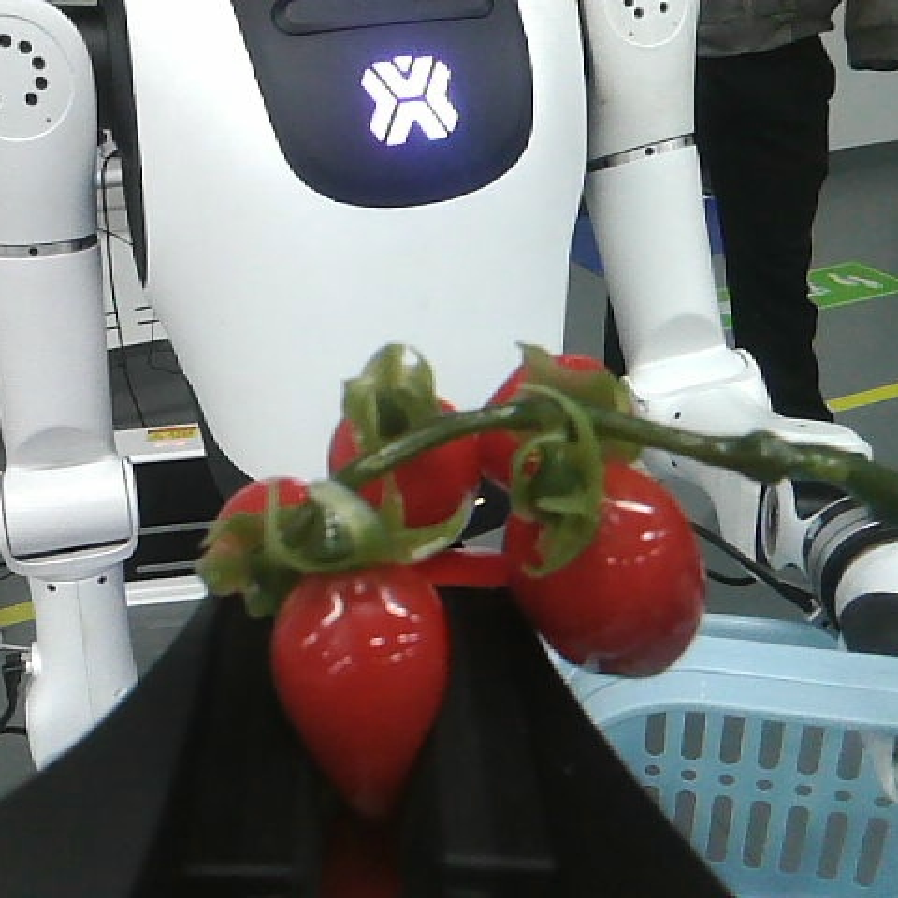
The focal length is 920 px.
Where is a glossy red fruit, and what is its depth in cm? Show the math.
Location: (620, 607)
Endpoints: (533, 622), (694, 533)
Size in pixels = sqrt((694 - 533)^2 + (622 - 533)^2) = 184 px
True size ≈ 2.0 cm
Distance from the camera = focal length * true size / size in pixels = 920 * 2.0 / 184 = 10.0 cm
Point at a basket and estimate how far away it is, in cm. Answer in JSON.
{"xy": [753, 738], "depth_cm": 42.9}
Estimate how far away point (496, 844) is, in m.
0.075
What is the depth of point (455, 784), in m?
0.081
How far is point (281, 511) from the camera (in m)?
0.097
